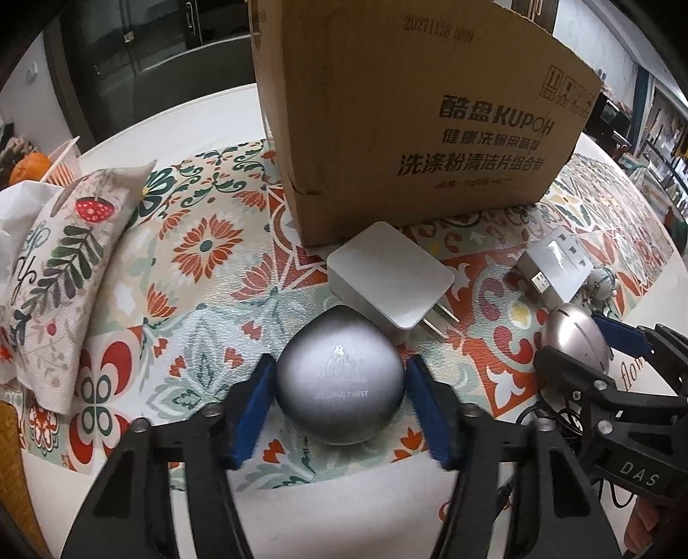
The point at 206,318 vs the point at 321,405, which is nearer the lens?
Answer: The point at 321,405
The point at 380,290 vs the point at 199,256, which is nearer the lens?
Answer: The point at 380,290
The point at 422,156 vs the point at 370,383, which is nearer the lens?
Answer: The point at 370,383
